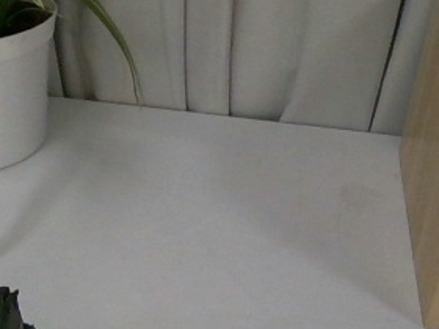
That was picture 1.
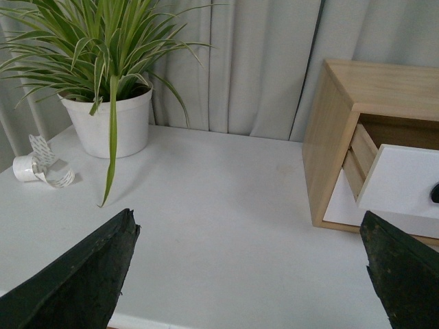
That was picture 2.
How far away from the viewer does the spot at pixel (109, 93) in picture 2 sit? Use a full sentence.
The range from the camera to the spot at pixel (109, 93) in picture 2 is 487 mm.
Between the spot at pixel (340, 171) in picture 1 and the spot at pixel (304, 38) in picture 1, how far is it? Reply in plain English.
Straight-line distance, the spot at pixel (304, 38) in picture 1 to the spot at pixel (340, 171) in picture 1: 139 mm.
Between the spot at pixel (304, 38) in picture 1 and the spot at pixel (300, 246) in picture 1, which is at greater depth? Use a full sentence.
Between the spot at pixel (304, 38) in picture 1 and the spot at pixel (300, 246) in picture 1, the more distant from the lens is the spot at pixel (304, 38) in picture 1.
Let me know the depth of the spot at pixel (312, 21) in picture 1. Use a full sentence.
The camera's distance to the spot at pixel (312, 21) in picture 1 comes out to 622 mm.
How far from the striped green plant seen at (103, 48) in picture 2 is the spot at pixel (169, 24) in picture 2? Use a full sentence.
distance from the spot at pixel (169, 24) in picture 2 to the striped green plant seen at (103, 48) in picture 2 is roughly 237 mm
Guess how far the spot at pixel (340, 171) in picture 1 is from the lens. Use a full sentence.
The spot at pixel (340, 171) in picture 1 is at a depth of 623 mm.
